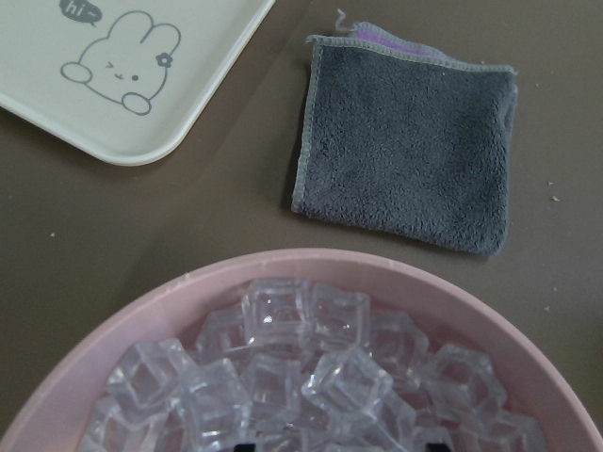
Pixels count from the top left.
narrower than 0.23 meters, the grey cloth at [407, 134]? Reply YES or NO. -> YES
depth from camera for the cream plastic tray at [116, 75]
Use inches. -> 10.4
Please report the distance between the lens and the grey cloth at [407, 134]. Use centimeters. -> 26.0
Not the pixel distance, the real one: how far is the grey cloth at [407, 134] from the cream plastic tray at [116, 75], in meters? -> 0.179
